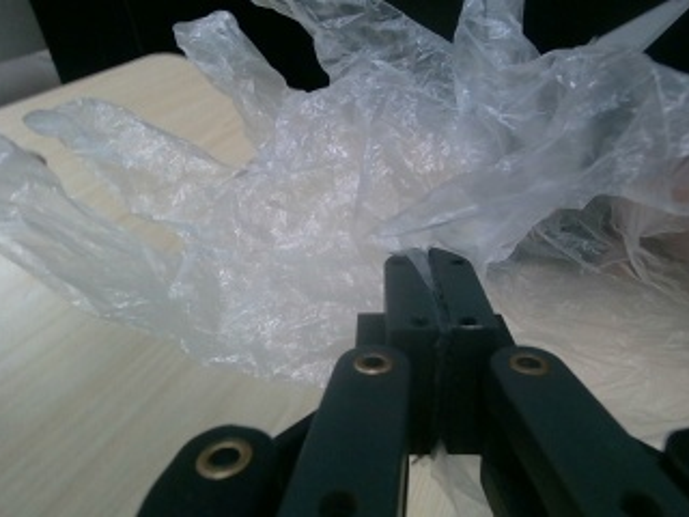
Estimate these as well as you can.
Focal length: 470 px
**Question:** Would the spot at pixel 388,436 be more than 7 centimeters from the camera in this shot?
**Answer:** no

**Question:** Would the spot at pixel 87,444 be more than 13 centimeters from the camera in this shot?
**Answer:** yes

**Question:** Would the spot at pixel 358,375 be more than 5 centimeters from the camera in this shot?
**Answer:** yes

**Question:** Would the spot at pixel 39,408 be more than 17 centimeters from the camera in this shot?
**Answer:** yes

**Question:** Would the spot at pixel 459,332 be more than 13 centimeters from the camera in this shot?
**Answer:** no

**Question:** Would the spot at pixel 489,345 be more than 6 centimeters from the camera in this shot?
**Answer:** yes

